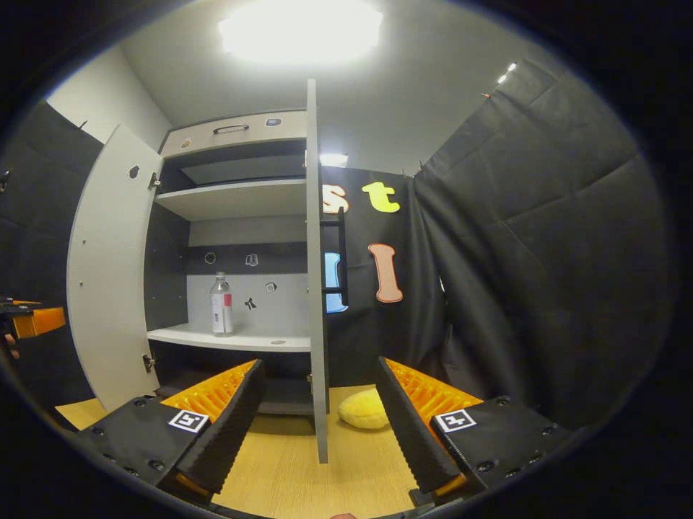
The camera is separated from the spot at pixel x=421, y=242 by 49.1 in.
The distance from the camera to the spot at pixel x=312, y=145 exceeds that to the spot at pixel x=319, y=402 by 2.3 in.
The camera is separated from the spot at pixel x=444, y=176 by 44.2 in.
